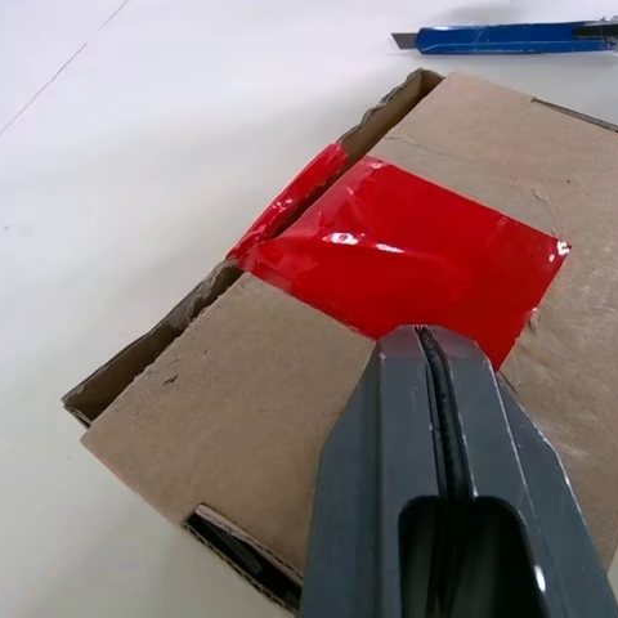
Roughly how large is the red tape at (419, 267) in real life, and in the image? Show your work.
Physical span ~ 5.8 cm
Edges: (301, 215), (529, 316)
Apparent span = sqrt((529 - 301)**2 + (316 - 215)**2) = 249 px
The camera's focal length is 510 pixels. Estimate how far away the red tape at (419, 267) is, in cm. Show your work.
Distance = focal length * physical span / apparent span = 510 * 5.8 / 249 = 11.9 cm
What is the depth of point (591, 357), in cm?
11.0
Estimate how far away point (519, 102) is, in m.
0.170
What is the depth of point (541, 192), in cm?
12.8
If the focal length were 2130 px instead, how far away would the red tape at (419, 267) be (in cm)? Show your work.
Distance = focal length * physical span / apparent span = 2130 * 5.8 / 249 = 49.6 cm
